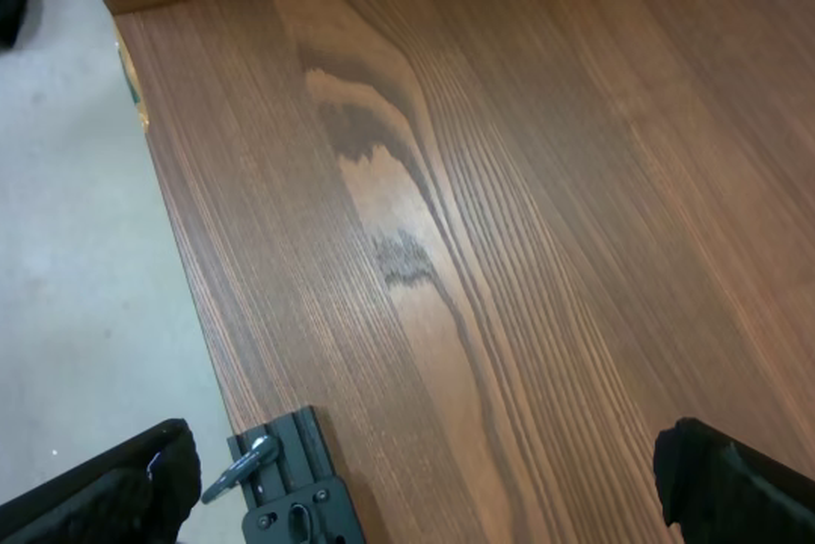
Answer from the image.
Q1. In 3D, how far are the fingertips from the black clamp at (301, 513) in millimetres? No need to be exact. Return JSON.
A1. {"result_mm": 270}

